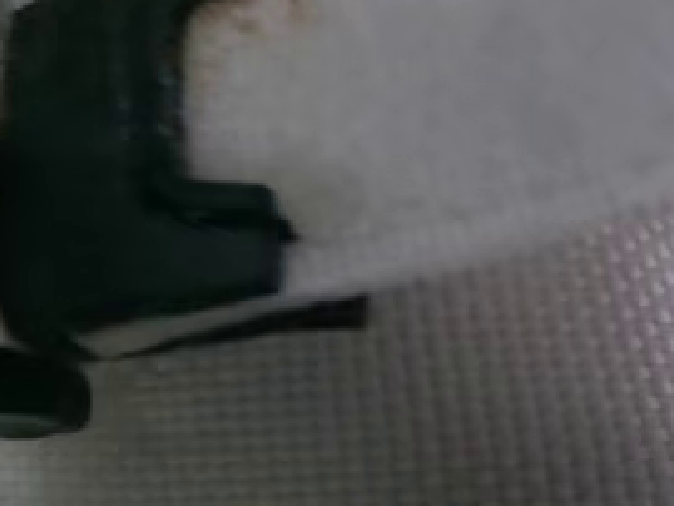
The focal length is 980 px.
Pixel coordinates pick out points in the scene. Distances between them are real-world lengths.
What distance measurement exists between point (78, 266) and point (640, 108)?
3.5 cm

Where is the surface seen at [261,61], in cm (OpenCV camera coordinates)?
(-0.4, -1.1, 6.0)

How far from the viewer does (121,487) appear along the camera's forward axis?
0.076 meters

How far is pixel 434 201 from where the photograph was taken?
0.061 metres

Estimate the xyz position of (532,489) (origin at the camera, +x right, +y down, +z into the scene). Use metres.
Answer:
(0.013, 0.016, 0.065)

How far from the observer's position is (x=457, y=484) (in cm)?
6.8

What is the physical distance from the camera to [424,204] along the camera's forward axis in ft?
0.199

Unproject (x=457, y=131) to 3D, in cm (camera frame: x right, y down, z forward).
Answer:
(0.7, -0.7, 6.0)

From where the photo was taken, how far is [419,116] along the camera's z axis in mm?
60

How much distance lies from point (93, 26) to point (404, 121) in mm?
19

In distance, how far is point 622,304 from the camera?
0.220 ft

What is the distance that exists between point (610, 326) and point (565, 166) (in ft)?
0.042

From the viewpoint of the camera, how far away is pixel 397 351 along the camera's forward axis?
70 millimetres

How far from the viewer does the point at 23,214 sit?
0.061m

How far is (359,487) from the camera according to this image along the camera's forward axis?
0.229 feet
